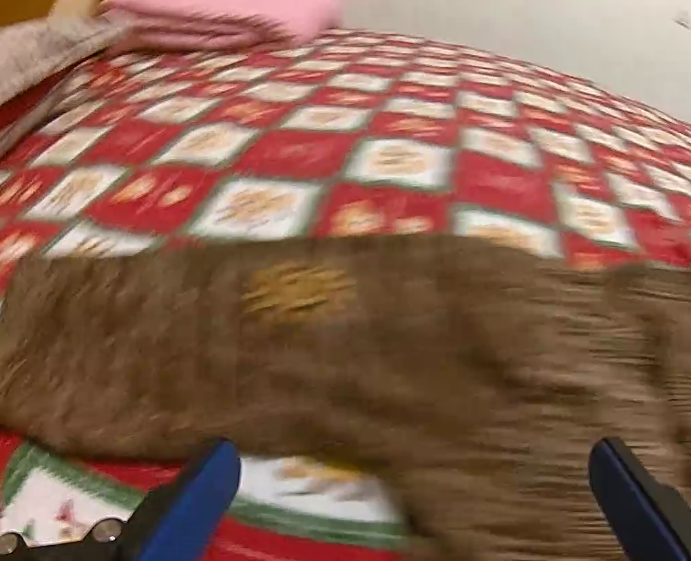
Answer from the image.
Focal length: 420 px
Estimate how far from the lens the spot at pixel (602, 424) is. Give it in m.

0.18 metres

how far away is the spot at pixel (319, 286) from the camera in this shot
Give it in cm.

24 centimetres

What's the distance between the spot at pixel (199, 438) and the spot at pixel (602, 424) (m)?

0.20 metres

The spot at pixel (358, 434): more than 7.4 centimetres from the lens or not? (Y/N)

Y

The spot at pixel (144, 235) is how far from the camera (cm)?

27 centimetres

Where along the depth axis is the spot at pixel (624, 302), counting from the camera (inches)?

10 inches

